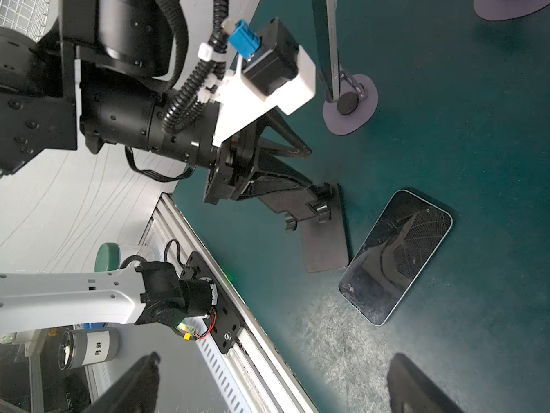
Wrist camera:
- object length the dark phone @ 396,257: 0.15 m.
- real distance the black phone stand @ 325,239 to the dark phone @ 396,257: 0.10 m.
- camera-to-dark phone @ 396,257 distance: 0.32 m.
